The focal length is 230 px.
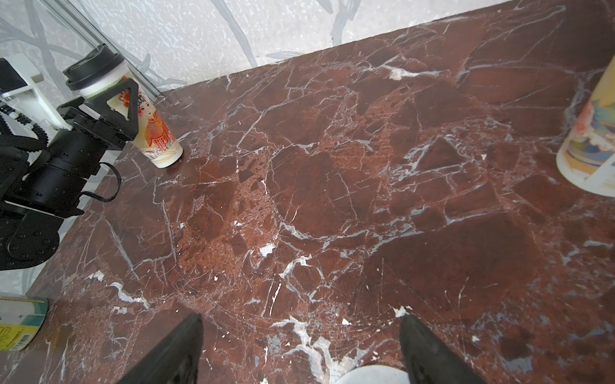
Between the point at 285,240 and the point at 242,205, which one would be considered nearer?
the point at 285,240

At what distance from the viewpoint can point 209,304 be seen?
278mm

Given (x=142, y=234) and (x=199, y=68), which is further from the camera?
(x=199, y=68)

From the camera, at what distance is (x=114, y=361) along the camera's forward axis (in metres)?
0.291

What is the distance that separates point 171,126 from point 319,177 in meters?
0.444

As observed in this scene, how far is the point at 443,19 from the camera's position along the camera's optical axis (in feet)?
1.165

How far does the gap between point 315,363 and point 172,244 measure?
272 mm

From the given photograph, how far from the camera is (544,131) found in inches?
9.04

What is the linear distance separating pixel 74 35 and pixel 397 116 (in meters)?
0.786

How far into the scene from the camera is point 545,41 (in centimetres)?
27.4

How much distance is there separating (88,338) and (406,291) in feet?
1.482

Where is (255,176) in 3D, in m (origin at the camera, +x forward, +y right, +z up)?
(0.353, -0.082, 0.023)

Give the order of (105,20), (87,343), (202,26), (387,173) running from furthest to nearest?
(105,20) > (202,26) > (87,343) > (387,173)

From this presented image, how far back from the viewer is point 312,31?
1.474ft

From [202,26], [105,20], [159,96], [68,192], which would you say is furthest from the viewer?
[159,96]

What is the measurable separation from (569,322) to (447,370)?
177 millimetres

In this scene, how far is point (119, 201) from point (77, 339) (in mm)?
245

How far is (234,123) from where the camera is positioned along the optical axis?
1.448ft

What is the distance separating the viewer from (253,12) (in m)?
0.447

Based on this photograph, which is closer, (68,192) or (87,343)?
(68,192)

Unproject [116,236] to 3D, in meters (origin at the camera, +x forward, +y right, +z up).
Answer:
(0.422, -0.365, -0.079)

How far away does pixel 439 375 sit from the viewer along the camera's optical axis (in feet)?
0.229

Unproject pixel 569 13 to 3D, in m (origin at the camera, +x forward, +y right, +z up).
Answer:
(0.279, 0.303, 0.193)
